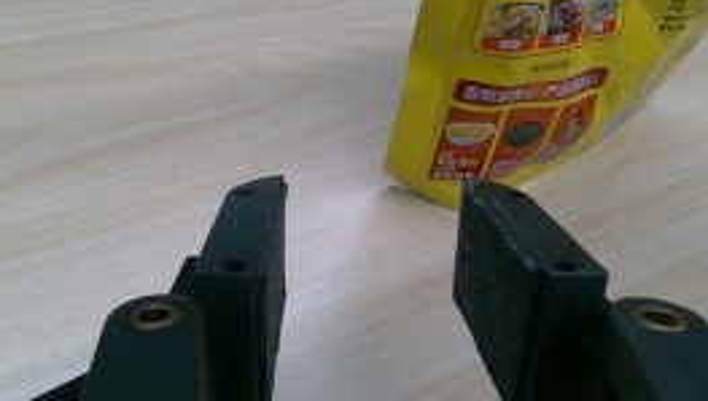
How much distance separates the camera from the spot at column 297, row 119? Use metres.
Around 0.214 metres.
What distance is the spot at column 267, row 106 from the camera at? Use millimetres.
It's roughly 217 millimetres from the lens.
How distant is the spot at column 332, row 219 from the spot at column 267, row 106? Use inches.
Looks like 2.3 inches.
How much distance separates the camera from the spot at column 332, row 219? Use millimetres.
Close to 185 millimetres.
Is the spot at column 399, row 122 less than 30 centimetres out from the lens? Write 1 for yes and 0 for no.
1
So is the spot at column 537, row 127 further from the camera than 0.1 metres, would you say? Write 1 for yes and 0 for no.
1
